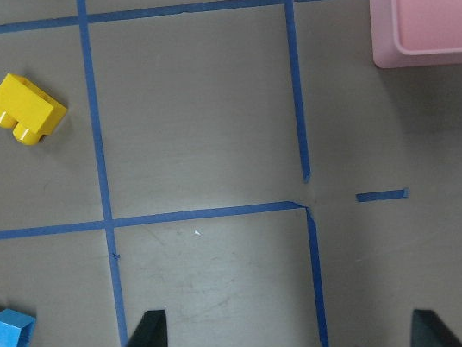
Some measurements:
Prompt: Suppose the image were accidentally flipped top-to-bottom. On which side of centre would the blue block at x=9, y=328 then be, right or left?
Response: left

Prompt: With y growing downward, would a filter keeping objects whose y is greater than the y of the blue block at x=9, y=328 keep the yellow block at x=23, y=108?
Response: no

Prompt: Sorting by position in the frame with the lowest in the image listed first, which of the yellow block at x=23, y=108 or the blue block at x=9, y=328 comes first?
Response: the blue block

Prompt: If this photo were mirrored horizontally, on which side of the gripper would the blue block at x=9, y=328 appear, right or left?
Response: right

